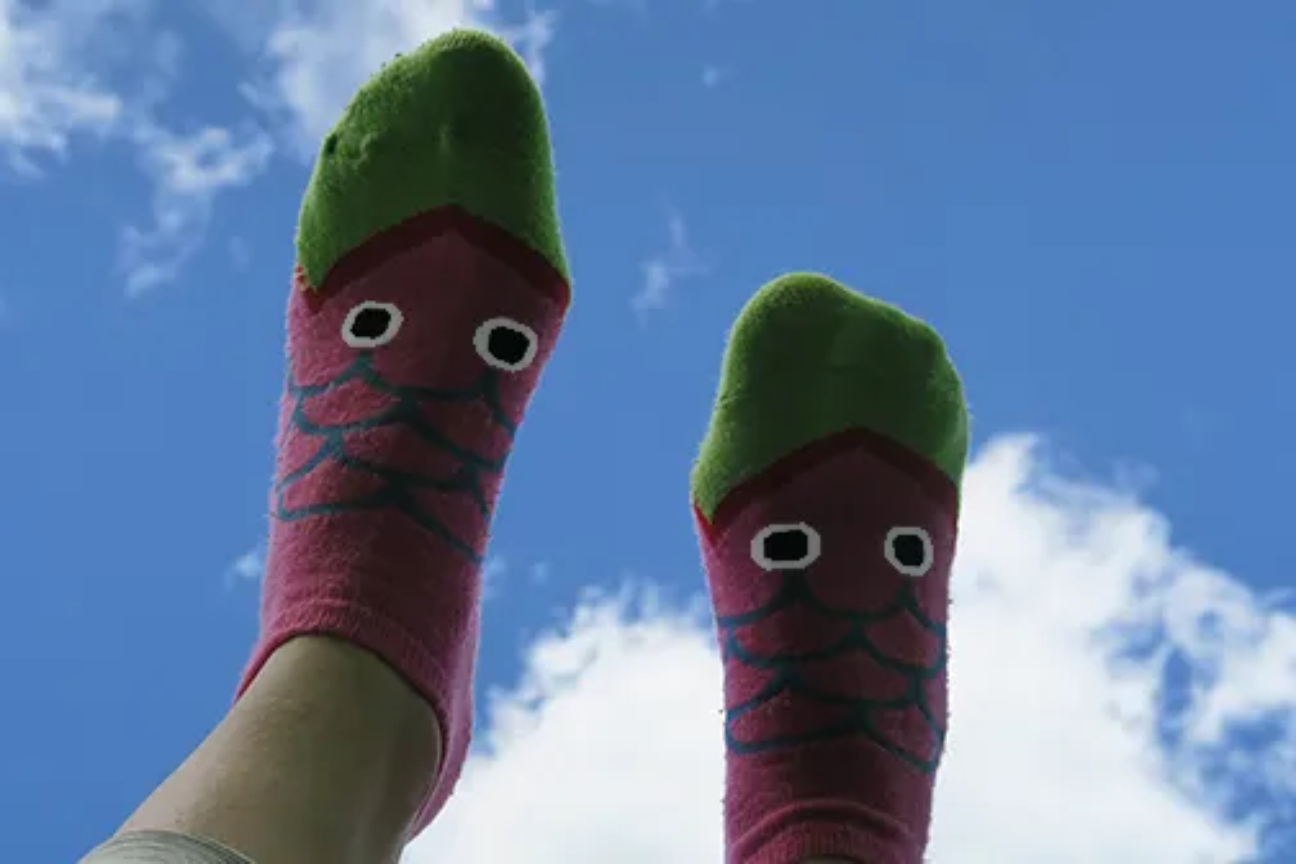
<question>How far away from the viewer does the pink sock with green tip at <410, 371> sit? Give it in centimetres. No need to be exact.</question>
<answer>70 centimetres</answer>
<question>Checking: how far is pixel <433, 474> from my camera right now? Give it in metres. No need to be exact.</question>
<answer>0.67 metres</answer>
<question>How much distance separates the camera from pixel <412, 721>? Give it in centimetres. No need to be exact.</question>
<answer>60 centimetres</answer>
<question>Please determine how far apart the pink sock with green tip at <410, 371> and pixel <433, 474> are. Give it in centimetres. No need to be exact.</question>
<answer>4 centimetres</answer>
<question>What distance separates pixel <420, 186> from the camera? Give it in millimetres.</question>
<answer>734 millimetres</answer>
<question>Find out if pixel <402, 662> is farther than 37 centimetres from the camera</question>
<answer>yes</answer>
